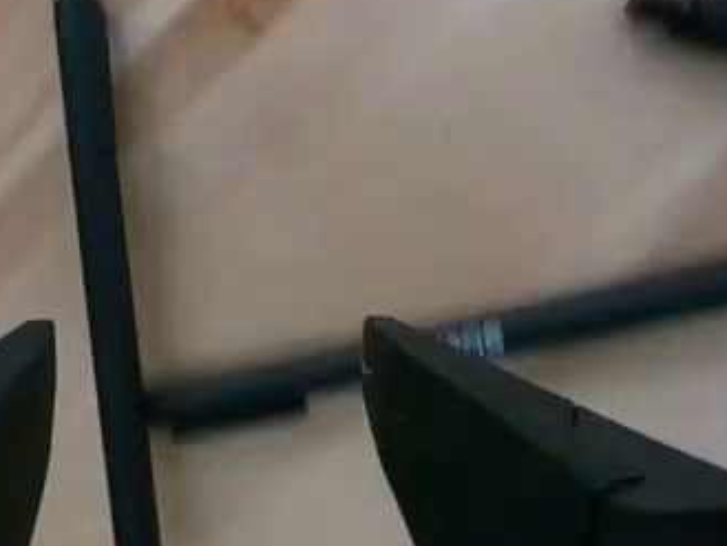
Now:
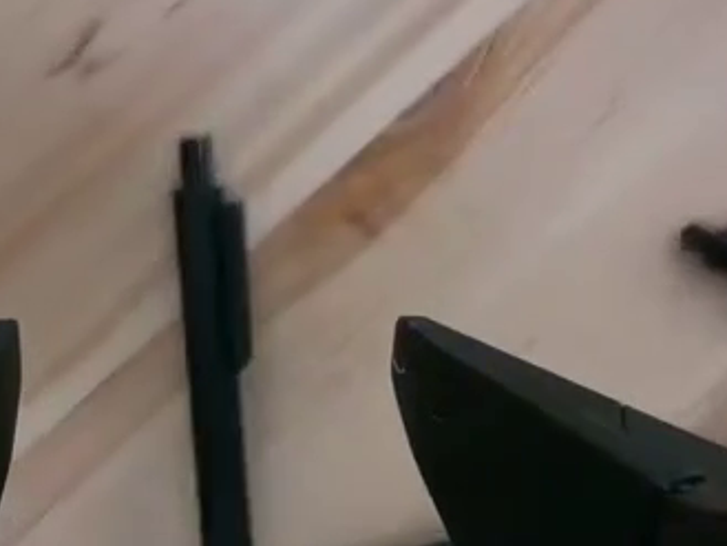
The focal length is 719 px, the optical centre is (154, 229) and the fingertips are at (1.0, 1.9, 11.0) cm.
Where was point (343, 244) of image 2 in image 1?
[229, 44]
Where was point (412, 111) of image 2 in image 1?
out of view
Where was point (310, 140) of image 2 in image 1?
out of view
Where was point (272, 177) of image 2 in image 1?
out of view
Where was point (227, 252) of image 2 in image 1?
[95, 86]
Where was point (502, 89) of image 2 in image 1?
out of view
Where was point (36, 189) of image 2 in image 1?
out of view
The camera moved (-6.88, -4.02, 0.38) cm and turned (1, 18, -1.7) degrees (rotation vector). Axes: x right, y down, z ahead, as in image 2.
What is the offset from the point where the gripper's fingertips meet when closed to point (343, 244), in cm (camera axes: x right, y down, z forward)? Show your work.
Same point in image 1: (229, 44)
Lens distortion: small
With the camera's turn undone = (229, 44) rotated by (-1, -18, 1.7) degrees = (6, 54)
Parallax in x = 6 − 343 = -337 px
Pixels from centre = 6 − 154 = -148 px
Depth = (focal length × move right − pixels from centre × move ahead) / parallax = (719 × (-6.88) − (-148) × 0.38) / (-337) = (-4946.72 − (-56.24)) / (-337) = -4890.48 / (-337) = 14.5 cm
Right of the camera = (x − centre x) × depth / focal length = (343 − 154) × 14.5 / 719 = 3.8 cm
Down from the camera = (y − centre y) × depth / focal length = (244 − 229) × 14.5 / 719 = 0.3 cm
From the fingertips = (right, down, depth) − fingertips = (3.8, 0.3, 14.5) − (1.0, 1.9, 11.0) = (2.8, -1.6, 3.5) cm
If I closed now, would that point be between the fingertips? no
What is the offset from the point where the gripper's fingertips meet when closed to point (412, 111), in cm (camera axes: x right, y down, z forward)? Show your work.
Same point in image 1: out of view, so can't triangulate
Estimated depth ≈ 14.5 cm
Right of the camera = (x − centre x) × depth / focal length = (412 − 154) × 14.5 / 719 = 5.2 cm
Down from the camera = (y − centre y) × depth / focal length = (111 − 229) × 14.5 / 719 = -2.4 cm
From the fingertips = (right, down, depth) − fingertips = (5.2, -2.4, 14.5) − (1.0, 1.9, 11.0) = (4.2, -4.3, 3.5) cm
If I closed now, would that point be between the fingertips? no
